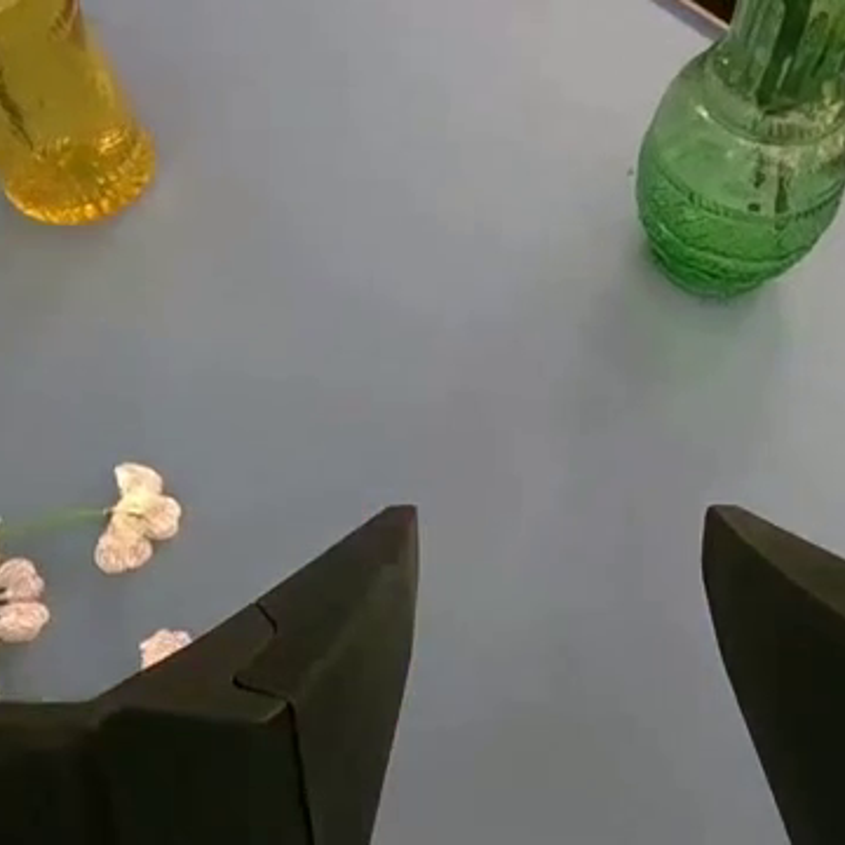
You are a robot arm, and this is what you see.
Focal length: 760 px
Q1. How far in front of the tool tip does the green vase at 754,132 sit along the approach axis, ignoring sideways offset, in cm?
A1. About 15.9 cm.

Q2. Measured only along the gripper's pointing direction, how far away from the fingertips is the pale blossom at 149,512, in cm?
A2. I'd say 12.9 cm.

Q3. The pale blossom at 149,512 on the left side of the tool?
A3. Yes

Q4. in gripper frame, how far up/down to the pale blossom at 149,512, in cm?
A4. It's 6.3 cm down.

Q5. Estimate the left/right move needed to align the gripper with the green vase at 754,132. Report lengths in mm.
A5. About 67 mm right, I think.

